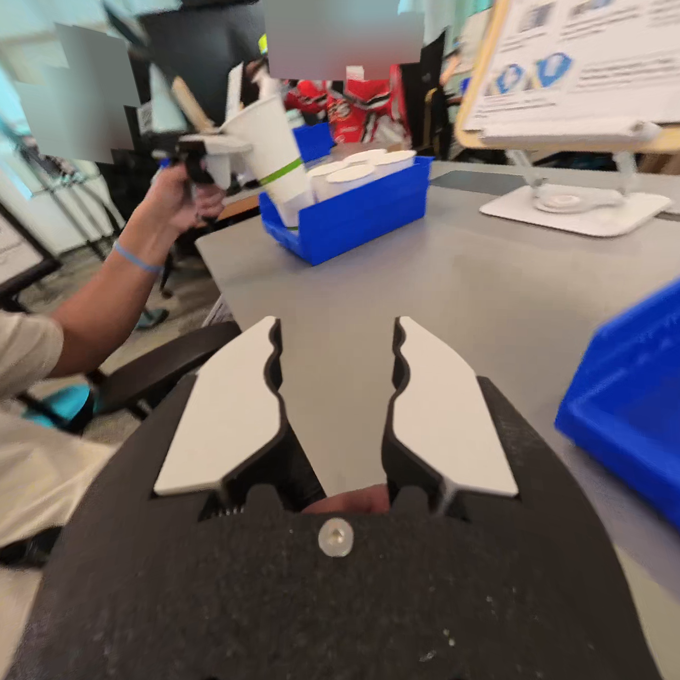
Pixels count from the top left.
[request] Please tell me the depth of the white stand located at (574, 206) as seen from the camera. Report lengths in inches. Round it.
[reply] 18 inches
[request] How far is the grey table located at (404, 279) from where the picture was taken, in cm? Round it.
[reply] 42 centimeters
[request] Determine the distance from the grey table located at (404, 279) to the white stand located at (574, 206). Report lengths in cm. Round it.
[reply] 32 centimeters
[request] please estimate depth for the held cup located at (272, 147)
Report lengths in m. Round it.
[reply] 0.39 meters
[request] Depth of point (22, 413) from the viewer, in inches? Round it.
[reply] 53 inches
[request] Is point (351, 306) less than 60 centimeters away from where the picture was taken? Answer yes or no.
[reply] yes
